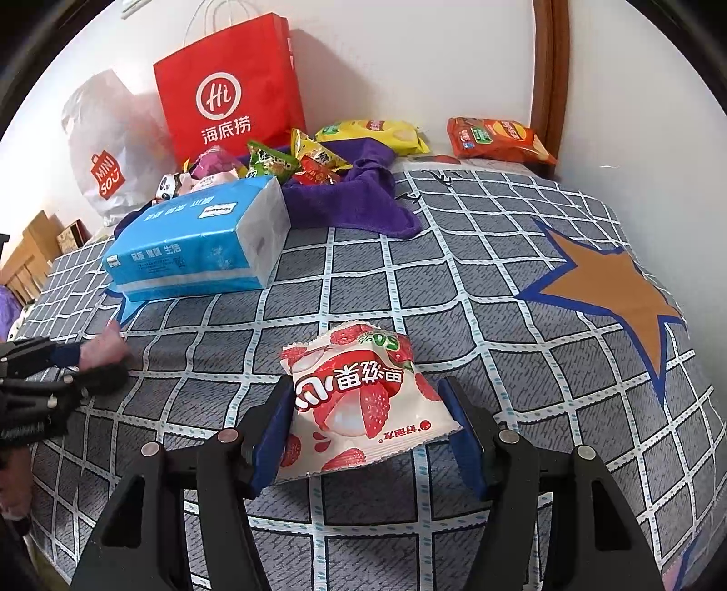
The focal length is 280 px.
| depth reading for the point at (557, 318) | 144 millimeters |
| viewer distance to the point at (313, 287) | 182 millimeters |
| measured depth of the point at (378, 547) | 79 millimeters |
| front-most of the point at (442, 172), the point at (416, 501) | the point at (416, 501) |
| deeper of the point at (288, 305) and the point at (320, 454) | the point at (288, 305) |
